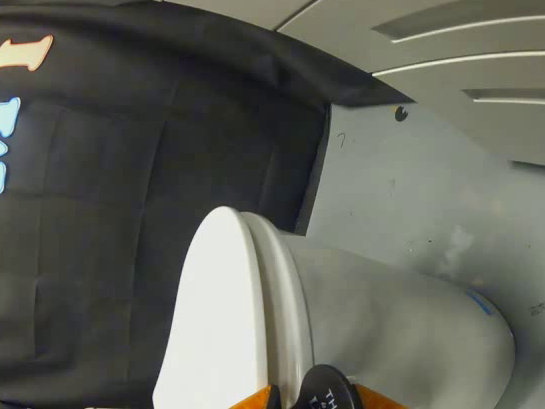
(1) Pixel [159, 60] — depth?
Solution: about 96.5 centimetres
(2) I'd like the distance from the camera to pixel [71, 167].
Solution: about 91.0 centimetres
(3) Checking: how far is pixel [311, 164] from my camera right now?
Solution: about 119.8 centimetres
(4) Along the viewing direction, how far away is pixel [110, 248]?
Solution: about 97.0 centimetres
